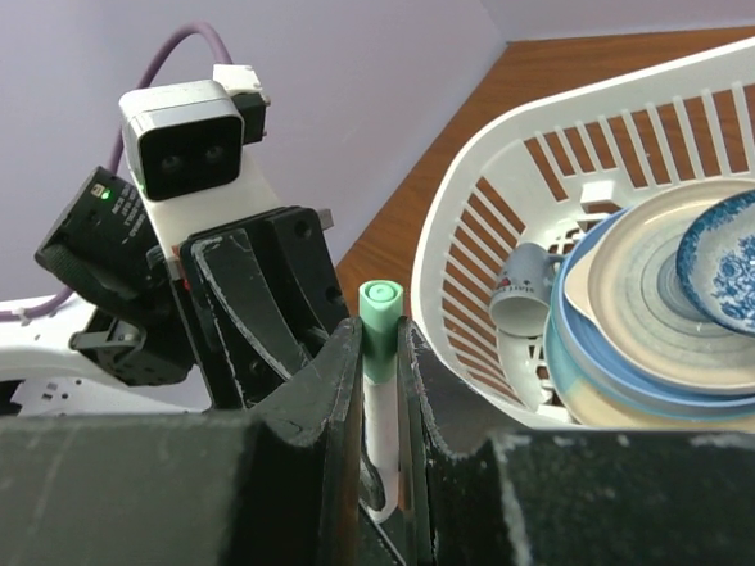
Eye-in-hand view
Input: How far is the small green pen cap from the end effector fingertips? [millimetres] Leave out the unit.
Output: 15
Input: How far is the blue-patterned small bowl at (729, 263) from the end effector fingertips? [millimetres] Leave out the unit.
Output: 355
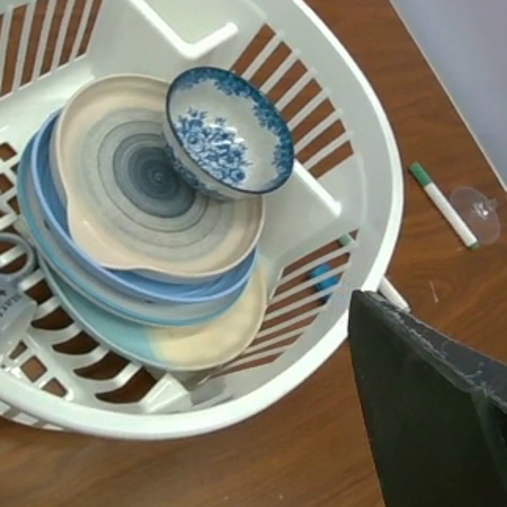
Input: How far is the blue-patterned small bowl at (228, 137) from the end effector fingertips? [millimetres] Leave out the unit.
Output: 397
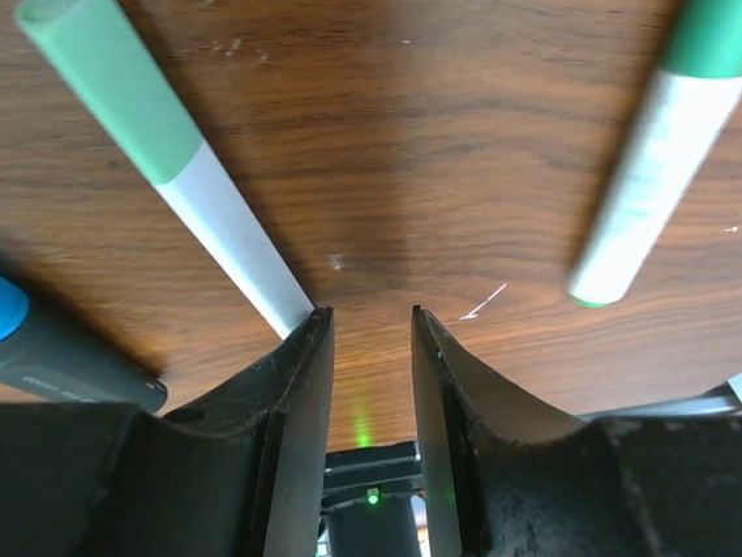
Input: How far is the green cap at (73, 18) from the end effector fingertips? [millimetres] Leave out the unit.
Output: 103
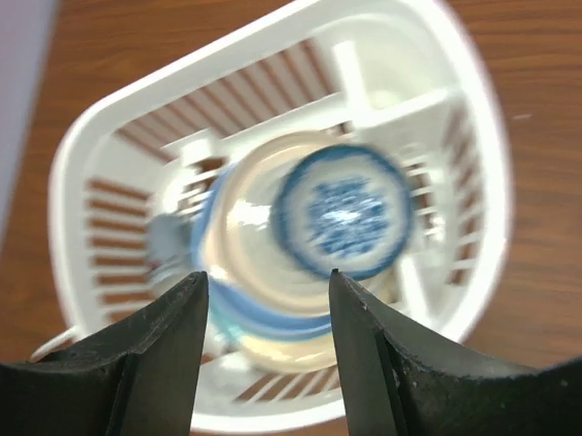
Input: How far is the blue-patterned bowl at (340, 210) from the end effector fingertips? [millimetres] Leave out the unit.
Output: 254
